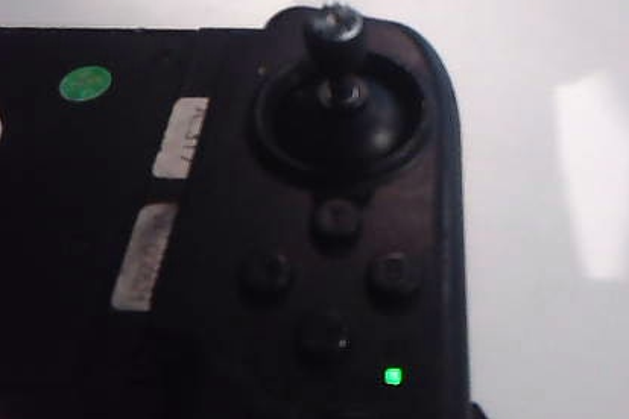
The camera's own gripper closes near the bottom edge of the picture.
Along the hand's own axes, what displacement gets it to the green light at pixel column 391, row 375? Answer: right: 0.010 m; up: 0.017 m; back: 0.008 m
